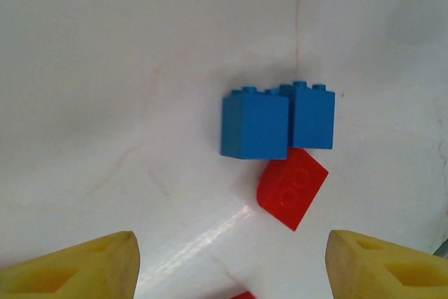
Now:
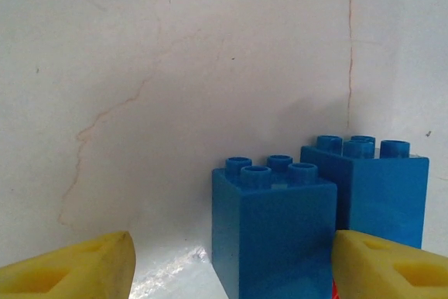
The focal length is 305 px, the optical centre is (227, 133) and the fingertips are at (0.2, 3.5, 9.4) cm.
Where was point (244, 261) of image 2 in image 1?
[243, 130]
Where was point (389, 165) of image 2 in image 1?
[314, 93]
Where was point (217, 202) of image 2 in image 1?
[225, 115]
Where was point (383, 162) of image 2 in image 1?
[311, 90]
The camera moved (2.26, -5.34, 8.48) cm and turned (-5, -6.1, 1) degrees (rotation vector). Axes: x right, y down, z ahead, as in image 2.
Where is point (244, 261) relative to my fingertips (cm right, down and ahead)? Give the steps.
Same point in image 1: (243, 130)
Lens distortion: small
Without the rotation = (243, 130) rotated by (5, 6.1, -1) degrees = (276, 103)
Parallax in y = 103 - 261 = -158 px
Pixels from centre = 103 - 133 = -30 px
Depth = (focal length × move down - pixels from centre × move ahead) / parallax = (305 × (-5.34) - (-30) × 8.48) / (-158) = (-1628.7 - (-254.4)) / (-158) = -1374.3 / (-158) = 8.7 cm
Right of the camera = (x - centre x) × depth / focal length = (244 - 227) × 8.7 / 305 = 0.5 cm
Down from the camera = (y - centre y) × depth / focal length = (261 - 133) × 8.7 / 305 = 3.7 cm
From the fingertips = (right, down, depth) - fingertips = (0.5, 3.7, 8.7) - (0.2, 3.5, 9.4) = (0.3, 0.2, -0.7) cm
Between the fingers? yes
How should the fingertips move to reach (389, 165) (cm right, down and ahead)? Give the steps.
Same point in image 1: (314, 93)
Lens distortion: small
Without the rotation = (314, 93) rotated by (5, 6.1, -1) degrees = (351, 62)
Parallax in y = 62 - 165 = -103 px
Pixels from centre = 62 - 133 = -71 px
Depth = (focal length × move down - pixels from centre × move ahead) / parallax = (305 × (-5.34) - (-71) × 8.48) / (-103) = (-1628.7 - (-602.08)) / (-103) = -1026.62 / (-103) = 10.0 cm
Right of the camera = (x - centre x) × depth / focal length = (389 - 227) × 10.0 / 305 = 5.3 cm
Down from the camera = (y - centre y) × depth / focal length = (165 - 133) × 10.0 / 305 = 1.0 cm
From the fingertips = (right, down, depth) - fingertips = (5.3, 1.0, 10.0) - (0.2, 3.5, 9.4) = (5.1, -2.5, 0.6) cm
Between the fingers? no
